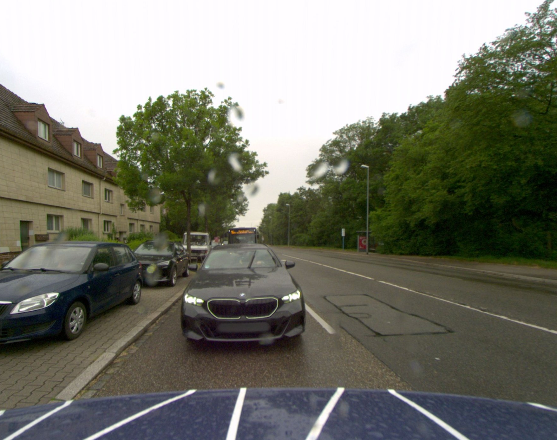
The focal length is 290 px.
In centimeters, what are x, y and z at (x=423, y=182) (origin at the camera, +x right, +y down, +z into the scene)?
(1178, -295, 2606)

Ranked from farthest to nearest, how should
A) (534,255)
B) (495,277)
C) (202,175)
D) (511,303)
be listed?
(534,255) > (495,277) > (202,175) > (511,303)

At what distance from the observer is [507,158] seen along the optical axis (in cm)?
1650

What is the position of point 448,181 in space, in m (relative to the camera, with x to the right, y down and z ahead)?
(12.38, -2.74, 23.58)

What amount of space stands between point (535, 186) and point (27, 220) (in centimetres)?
2554

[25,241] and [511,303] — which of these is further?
[25,241]

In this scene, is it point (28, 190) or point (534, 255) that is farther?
point (534, 255)

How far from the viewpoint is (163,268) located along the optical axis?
857 centimetres

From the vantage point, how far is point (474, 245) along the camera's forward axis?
76.1ft

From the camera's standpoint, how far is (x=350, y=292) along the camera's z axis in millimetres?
8836

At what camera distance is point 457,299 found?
8.03 metres

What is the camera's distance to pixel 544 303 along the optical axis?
797cm

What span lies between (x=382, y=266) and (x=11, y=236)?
19984 mm

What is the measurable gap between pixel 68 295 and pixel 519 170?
62.1 feet

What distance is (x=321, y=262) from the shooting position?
19.7m

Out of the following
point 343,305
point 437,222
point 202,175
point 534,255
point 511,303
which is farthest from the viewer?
point 437,222

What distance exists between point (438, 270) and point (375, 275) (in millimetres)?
5407

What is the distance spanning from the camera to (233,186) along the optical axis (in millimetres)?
15523

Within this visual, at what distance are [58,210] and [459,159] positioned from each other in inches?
975

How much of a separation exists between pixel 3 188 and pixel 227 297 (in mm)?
14408

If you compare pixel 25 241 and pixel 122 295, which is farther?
pixel 25 241

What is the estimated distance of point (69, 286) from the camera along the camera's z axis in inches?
156

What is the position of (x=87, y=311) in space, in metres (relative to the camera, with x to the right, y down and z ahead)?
(-3.07, 1.46, 4.16)
